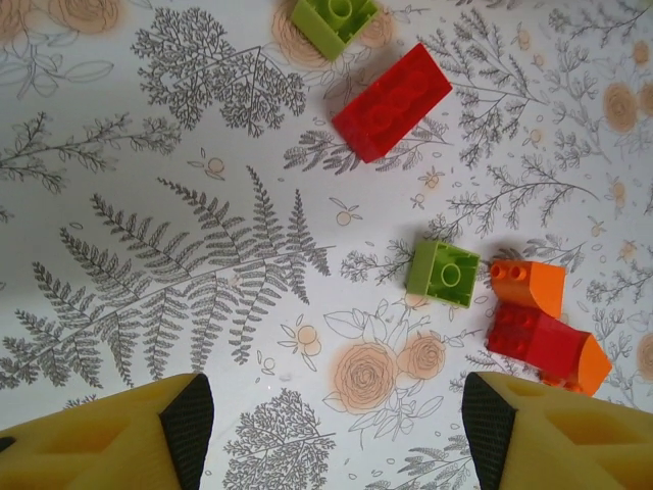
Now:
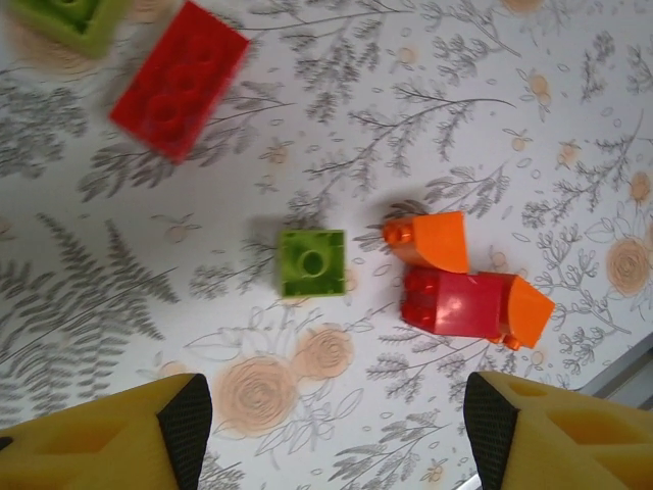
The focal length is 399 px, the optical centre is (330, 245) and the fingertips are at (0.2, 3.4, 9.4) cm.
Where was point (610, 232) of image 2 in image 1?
[645, 324]
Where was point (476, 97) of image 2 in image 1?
[575, 184]
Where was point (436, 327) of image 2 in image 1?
[526, 357]
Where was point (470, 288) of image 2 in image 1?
[557, 333]
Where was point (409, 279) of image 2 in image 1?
[502, 313]
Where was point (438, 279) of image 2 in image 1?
[537, 317]
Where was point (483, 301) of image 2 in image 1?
[563, 347]
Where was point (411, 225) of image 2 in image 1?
[528, 267]
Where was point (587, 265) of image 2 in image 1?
[623, 346]
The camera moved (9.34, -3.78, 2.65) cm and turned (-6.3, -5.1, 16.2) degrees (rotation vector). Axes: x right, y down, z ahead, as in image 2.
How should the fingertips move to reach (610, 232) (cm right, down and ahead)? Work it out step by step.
In image 1: (645, 324)
Lens distortion: small
Corrected for the turn = (645, 324) rotated by (6.3, 5.1, -16.2) degrees = (710, 182)
Parallax in x = 710 − 610 = 100 px
Pixels from centre = 710 − 330 = 380 px
Depth = (focal length × move right − pixels from centre × move ahead) / parallax = (399 × 9.34 − 380 × 2.65) / 100 = (3726.66 − 1007) / 100 = 2719.66 / 100 = 27.2 cm
Right of the camera ≈ 19.4 cm
Down from the camera ≈ -0.9 cm
Offset = (right, down, depth) − fingertips = (19.4, -0.9, 27.2) − (0.2, 3.4, 9.4) = (19.2, -4.3, 17.8) cm
Would closing now pinch that exact spot? no
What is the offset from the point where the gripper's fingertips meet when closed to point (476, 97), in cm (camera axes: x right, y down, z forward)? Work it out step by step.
In image 1: (575, 184)
Lens distortion: small
Corrected for the turn = (575, 184) rotated by (6.3, 5.1, -16.2) degrees = (599, 55)
Parallax in x = 599 − 476 = 123 px
Pixels from centre = 599 − 330 = 269 px
Depth = (focal length × move right − pixels from centre × move ahead) / parallax = (399 × 9.34 − 269 × 2.65) / 123 = (3726.66 − 712.85) / 123 = 3013.81 / 123 = 24.5 cm
Right of the camera ≈ 9.2 cm
Down from the camera ≈ -9.2 cm
Offset = (right, down, depth) − fingertips = (9.2, -9.2, 24.5) − (0.2, 3.4, 9.4) = (9.0, -12.6, 15.1) cm
Would closing now pinch that exact spot? no
